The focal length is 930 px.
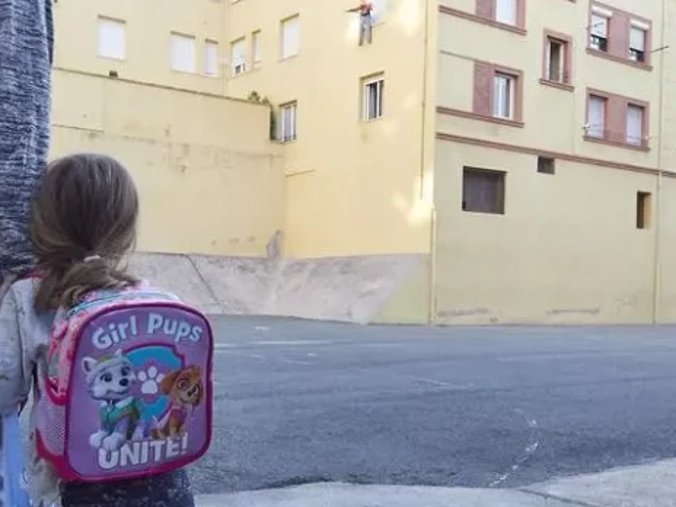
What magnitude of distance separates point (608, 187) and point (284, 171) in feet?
30.1

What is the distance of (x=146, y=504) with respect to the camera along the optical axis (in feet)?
6.04

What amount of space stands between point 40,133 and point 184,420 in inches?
25.2

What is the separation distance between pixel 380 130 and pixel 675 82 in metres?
10.9

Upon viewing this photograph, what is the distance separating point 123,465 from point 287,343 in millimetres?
11738

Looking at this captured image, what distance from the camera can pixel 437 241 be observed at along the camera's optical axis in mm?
22149

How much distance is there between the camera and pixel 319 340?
47.3 feet

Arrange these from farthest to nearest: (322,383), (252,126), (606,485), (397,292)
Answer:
(252,126)
(397,292)
(322,383)
(606,485)

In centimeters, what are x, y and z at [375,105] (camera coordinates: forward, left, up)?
(2399, -93, 383)

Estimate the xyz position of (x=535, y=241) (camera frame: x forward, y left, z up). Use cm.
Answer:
(2483, -513, 35)

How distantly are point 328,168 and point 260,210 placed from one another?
2.48 m

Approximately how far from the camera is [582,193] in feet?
85.7

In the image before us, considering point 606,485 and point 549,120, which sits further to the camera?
point 549,120

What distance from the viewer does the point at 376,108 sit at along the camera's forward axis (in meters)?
23.9

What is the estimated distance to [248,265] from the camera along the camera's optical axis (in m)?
25.4

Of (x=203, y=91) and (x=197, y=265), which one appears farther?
(x=203, y=91)

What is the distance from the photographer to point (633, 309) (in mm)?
27359

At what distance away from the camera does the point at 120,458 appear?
1.77 m

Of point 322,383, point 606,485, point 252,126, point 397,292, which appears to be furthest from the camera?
point 252,126

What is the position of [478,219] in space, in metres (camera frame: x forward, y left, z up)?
(23.24, -3.43, 0.86)

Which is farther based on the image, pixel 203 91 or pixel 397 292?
pixel 203 91

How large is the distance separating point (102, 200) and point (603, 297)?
85.3ft

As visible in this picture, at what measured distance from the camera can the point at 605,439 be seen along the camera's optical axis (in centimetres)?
602
